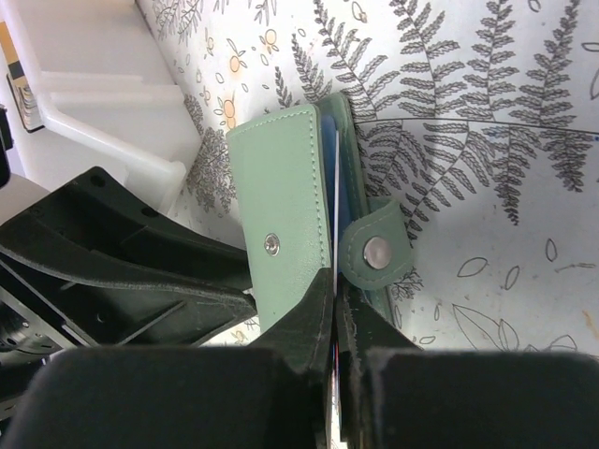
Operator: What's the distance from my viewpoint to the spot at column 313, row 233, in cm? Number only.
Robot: 15
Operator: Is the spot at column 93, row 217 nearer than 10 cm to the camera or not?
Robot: no
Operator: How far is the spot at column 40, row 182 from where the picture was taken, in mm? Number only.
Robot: 317
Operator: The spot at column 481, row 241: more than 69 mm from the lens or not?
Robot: yes
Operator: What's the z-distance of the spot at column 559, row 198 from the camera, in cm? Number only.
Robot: 10
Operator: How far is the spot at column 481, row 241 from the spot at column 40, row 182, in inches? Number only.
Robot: 12
